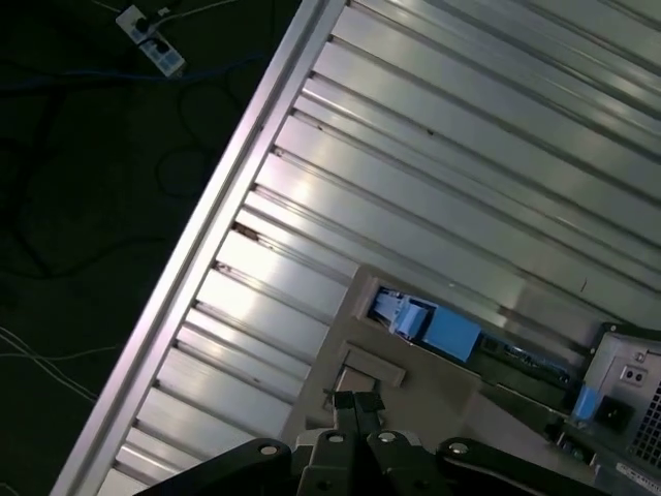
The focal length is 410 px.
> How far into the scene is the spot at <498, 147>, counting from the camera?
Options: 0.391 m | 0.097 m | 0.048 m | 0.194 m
0.391 m
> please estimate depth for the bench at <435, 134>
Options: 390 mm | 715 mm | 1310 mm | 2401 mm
390 mm
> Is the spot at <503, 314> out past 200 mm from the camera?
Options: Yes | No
Yes
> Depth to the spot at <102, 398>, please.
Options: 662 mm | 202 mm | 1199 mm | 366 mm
366 mm
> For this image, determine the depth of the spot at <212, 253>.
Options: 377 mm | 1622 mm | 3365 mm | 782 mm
377 mm
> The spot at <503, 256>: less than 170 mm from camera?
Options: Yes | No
No
